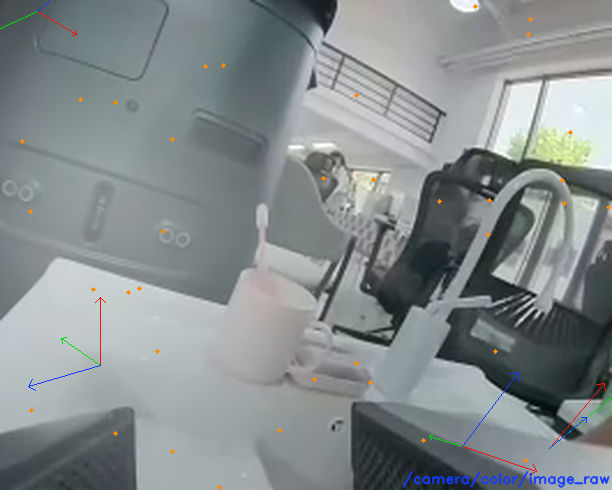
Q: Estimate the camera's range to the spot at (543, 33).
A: 173.3 inches
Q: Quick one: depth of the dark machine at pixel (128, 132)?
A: 16.1 inches
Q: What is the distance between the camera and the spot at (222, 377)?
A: 12.2 inches
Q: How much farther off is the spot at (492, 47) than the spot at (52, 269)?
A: 193.5 inches
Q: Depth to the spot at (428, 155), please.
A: 264.8 inches
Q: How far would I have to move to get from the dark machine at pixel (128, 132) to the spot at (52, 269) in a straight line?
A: 8.3 inches
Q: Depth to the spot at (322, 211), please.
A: 40.6 inches
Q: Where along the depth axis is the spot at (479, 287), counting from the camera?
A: 37.6 inches
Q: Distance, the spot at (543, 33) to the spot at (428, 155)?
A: 117.1 inches
